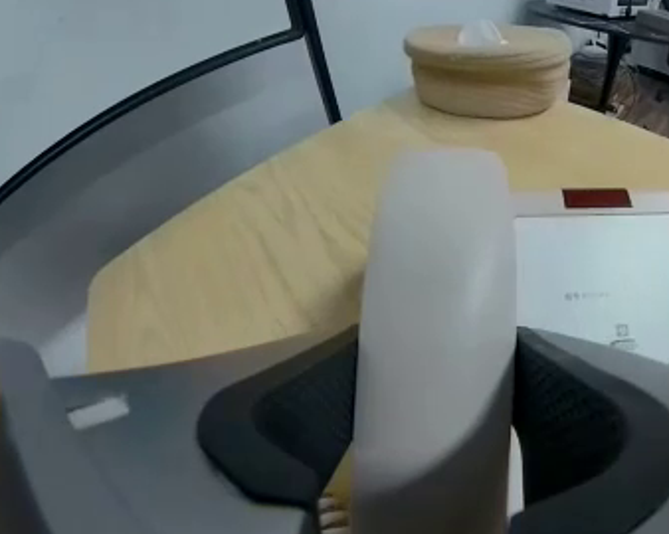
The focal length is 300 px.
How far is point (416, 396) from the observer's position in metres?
0.083

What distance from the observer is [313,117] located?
2.644 ft

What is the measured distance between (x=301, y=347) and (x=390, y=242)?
40 millimetres

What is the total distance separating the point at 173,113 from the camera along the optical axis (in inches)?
26.02

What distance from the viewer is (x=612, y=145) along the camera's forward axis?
189 millimetres

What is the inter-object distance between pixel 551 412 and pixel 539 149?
26.1 cm

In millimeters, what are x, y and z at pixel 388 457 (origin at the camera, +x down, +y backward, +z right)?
(57, -85, 12)

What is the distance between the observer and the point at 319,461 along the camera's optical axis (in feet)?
0.279

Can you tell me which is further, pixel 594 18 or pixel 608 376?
pixel 594 18

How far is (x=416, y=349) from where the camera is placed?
8.4 centimetres

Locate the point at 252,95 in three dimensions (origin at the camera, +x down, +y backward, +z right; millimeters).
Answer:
(-411, -703, -231)

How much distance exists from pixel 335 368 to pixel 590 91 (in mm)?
1717

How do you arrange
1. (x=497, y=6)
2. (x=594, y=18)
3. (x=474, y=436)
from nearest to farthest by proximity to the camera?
1. (x=474, y=436)
2. (x=594, y=18)
3. (x=497, y=6)

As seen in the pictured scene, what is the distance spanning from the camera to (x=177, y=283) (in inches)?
11.47

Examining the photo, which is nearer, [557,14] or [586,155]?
[586,155]

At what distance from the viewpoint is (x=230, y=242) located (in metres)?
0.298

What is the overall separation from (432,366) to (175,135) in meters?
0.815

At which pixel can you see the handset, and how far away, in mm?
(436,347), 82 mm
